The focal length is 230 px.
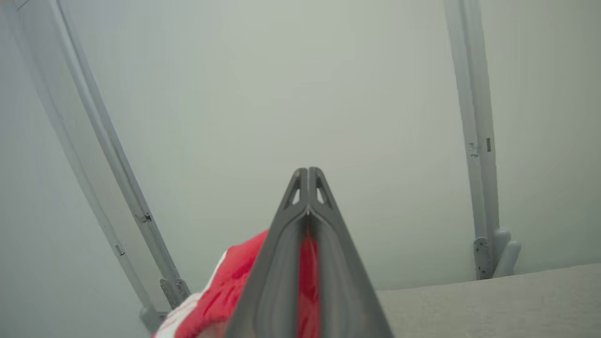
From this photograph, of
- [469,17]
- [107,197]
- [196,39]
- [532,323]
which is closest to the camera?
[532,323]

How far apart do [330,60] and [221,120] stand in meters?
0.290

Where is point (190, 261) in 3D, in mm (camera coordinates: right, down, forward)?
(-331, 306, 676)

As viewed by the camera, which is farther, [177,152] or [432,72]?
[177,152]

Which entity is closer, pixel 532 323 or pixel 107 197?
pixel 532 323

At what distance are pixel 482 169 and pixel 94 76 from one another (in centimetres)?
96.8

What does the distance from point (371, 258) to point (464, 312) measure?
28.7 cm

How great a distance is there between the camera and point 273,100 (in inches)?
20.94

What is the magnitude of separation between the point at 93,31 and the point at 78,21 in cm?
5.4

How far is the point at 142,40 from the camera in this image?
1.748 feet

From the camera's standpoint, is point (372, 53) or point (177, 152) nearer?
point (372, 53)

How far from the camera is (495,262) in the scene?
551mm

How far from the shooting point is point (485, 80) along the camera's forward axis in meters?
0.458

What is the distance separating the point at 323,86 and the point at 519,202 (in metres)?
0.526

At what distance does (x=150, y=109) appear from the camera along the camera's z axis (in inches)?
22.48

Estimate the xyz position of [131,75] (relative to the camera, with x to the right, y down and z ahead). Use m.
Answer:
(-0.422, -0.209, 0.555)

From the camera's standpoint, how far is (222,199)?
0.610 meters

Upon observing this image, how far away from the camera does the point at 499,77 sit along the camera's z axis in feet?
1.484

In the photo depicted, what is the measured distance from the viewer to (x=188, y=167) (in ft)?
1.965

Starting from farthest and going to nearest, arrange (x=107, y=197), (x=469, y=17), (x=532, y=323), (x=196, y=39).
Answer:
1. (x=107, y=197)
2. (x=196, y=39)
3. (x=469, y=17)
4. (x=532, y=323)

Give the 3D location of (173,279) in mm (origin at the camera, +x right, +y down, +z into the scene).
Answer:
(-404, 379, 709)

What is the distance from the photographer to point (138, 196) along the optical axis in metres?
0.646

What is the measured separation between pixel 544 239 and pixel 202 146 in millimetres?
873
